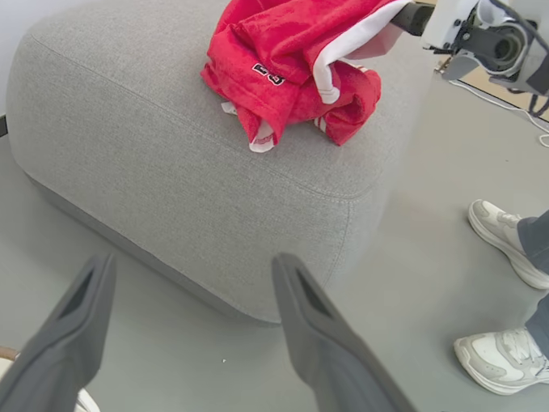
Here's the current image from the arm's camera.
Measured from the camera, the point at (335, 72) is 39.8 centimetres away.
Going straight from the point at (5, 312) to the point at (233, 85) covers 47.5 centimetres.
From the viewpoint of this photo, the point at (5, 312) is 53.4 centimetres away.
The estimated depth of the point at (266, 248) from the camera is 48.8 centimetres.
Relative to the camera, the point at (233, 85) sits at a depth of 42.3 centimetres.
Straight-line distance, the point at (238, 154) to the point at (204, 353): 33.7 centimetres.
